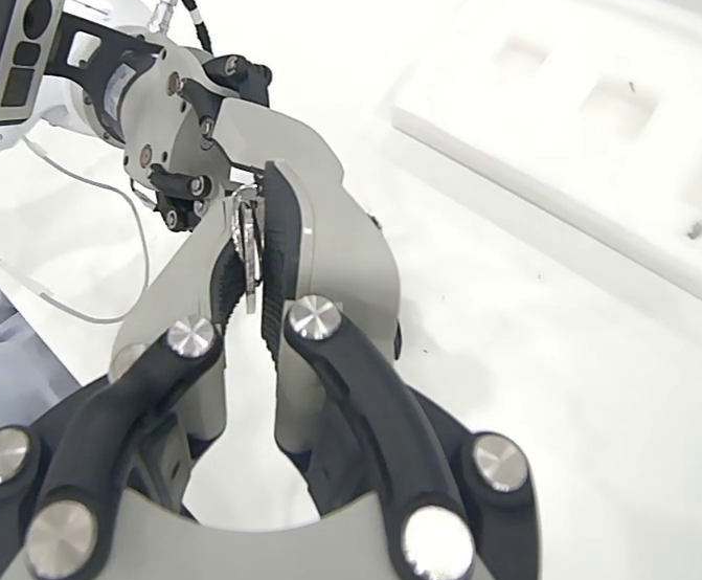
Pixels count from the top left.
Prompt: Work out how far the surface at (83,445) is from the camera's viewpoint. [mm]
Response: The depth is 67 millimeters.

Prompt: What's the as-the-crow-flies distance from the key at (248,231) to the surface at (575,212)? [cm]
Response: Close to 37.8 centimeters.

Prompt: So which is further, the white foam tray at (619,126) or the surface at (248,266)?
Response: It's the white foam tray at (619,126).

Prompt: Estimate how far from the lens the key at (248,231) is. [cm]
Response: Depth: 10.7 centimeters.

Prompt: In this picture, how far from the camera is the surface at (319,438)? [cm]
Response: That's 9.2 centimeters.

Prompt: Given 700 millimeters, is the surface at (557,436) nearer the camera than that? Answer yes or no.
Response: Yes.

